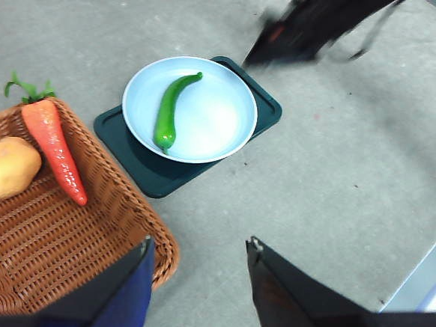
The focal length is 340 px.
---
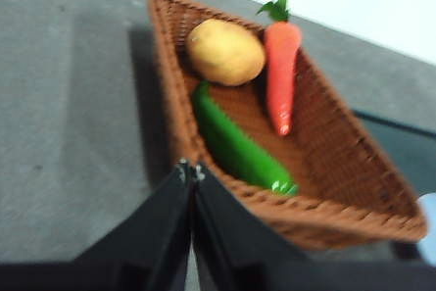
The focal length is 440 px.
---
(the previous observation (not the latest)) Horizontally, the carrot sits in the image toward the left.
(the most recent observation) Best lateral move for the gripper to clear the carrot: left.
